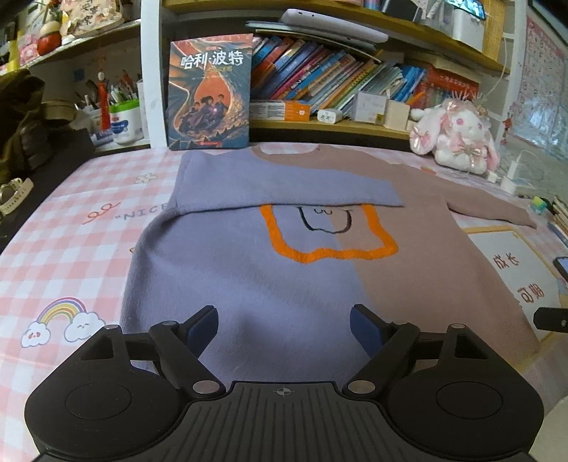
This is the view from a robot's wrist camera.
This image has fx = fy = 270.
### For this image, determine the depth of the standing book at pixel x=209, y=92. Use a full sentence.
The standing book at pixel x=209, y=92 has a depth from the camera of 16.6 inches.

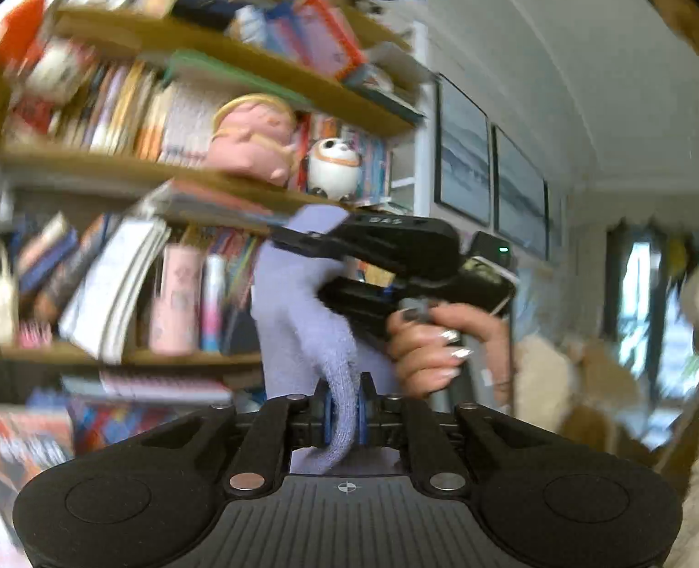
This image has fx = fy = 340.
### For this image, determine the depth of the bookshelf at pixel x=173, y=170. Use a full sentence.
The bookshelf at pixel x=173, y=170 has a depth from the camera of 18.3 inches.

